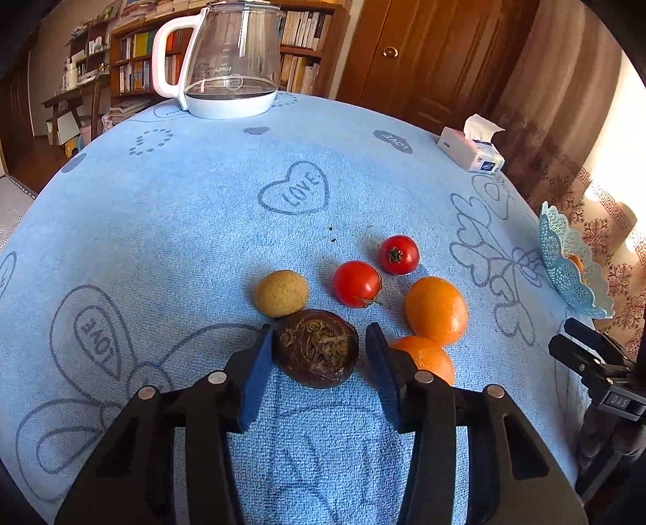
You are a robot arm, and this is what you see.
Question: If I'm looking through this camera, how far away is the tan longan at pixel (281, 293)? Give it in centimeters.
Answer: 12.2 cm

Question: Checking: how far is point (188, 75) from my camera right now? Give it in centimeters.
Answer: 24.1 cm

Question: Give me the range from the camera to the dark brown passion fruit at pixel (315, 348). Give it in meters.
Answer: 0.106 m

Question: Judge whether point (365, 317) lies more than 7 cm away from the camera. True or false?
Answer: True

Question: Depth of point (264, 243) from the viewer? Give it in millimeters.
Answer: 163 mm

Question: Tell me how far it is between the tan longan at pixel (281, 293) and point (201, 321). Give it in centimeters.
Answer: 4.7 cm

